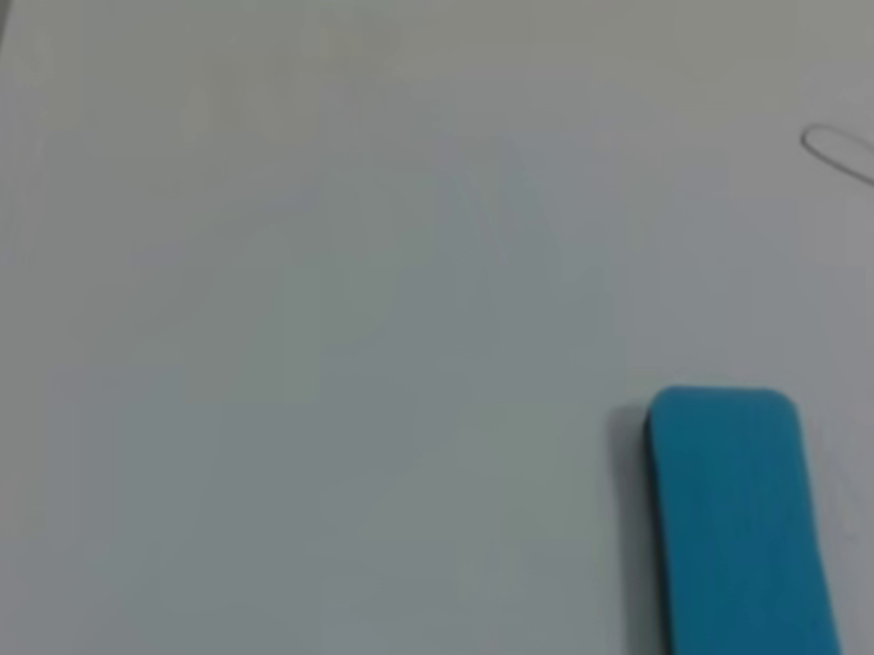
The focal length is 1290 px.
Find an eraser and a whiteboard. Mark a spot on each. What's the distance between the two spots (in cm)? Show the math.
Eraser: pixel (751, 638), depth ≈ 39.3 cm
Whiteboard: pixel (331, 282), depth ≈ 46.6 cm
Gap across the image ≈ 18.2 cm
Depth gap = 46.6 − 39.3 = 7.3 cm
Distance = √(gap across the image² + depth gap²) = √(18.2² + 7.3²) = 19.6 cm
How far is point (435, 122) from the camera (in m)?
0.510
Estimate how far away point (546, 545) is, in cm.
42.3
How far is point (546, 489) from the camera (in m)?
0.433
